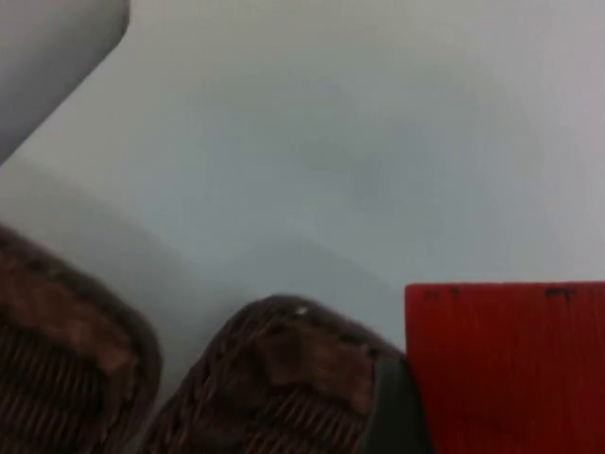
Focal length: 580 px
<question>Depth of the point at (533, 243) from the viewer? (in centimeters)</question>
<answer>35.3 cm.</answer>
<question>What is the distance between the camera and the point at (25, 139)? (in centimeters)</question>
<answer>37.9 cm.</answer>
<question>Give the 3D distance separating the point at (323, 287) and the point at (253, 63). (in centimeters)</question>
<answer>16.1 cm.</answer>
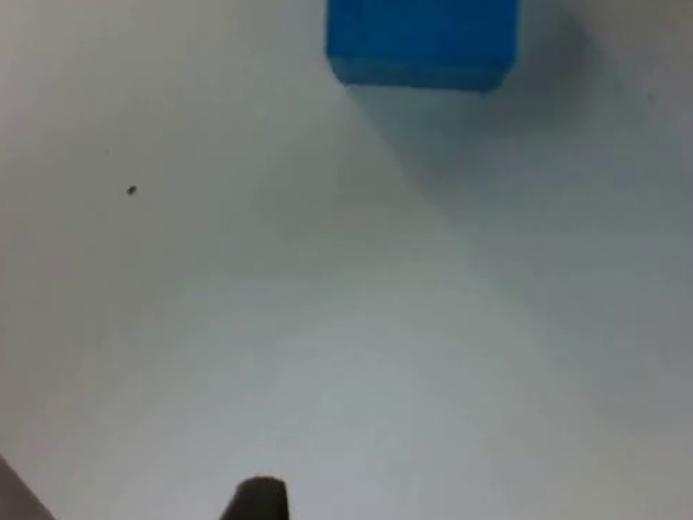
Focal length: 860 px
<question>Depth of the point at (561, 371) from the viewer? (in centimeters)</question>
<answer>27.3 cm.</answer>
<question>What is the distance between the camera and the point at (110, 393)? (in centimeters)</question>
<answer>28.0 cm.</answer>
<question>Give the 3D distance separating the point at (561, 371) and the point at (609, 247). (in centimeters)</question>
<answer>4.1 cm.</answer>
